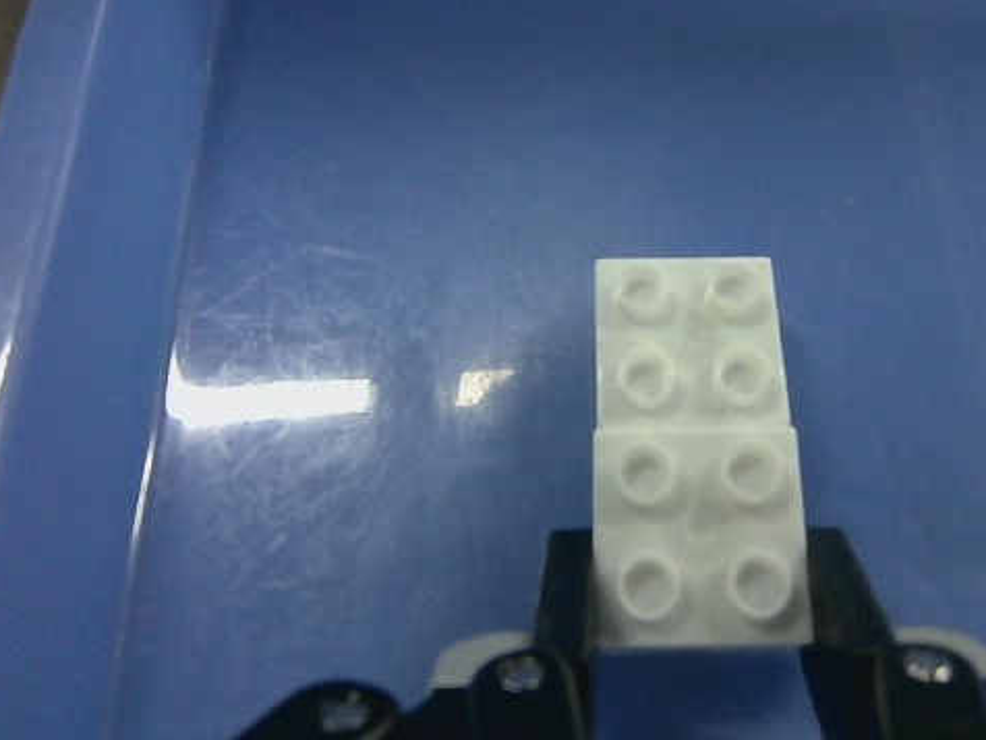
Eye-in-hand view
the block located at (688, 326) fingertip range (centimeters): 4.4
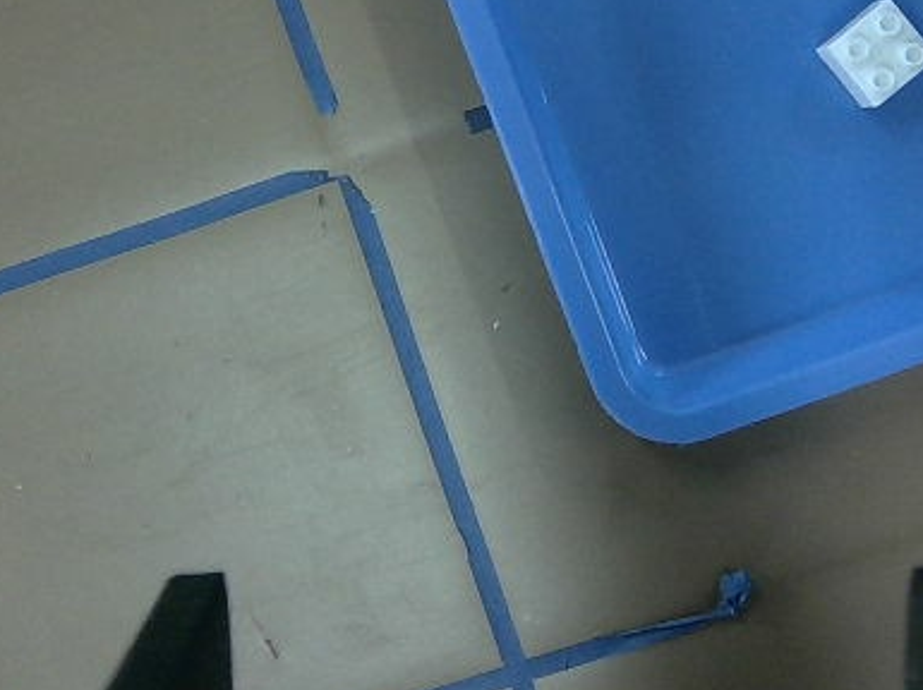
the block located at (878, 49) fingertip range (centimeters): 34.5
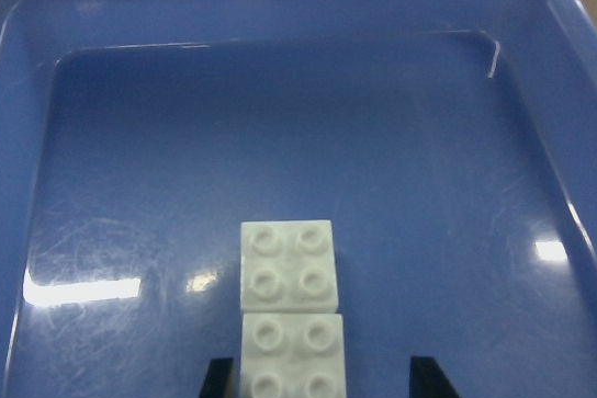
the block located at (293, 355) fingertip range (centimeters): 1.4
